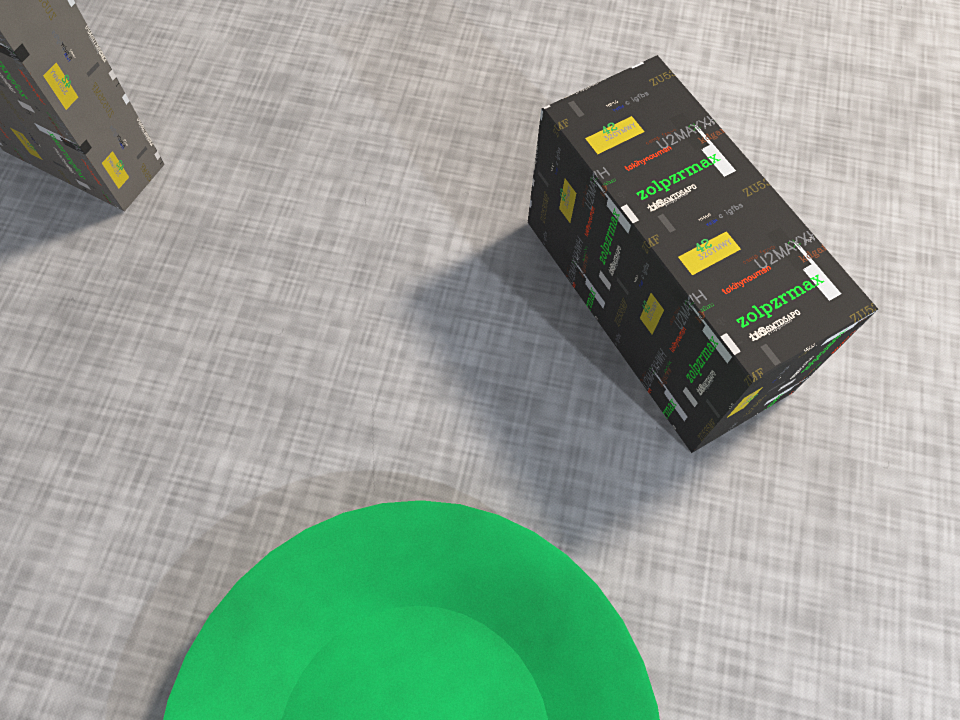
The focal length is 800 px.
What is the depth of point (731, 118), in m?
0.485
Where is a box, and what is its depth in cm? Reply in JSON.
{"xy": [685, 252], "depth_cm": 33.6}
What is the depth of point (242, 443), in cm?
39.9
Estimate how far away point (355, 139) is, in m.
0.475
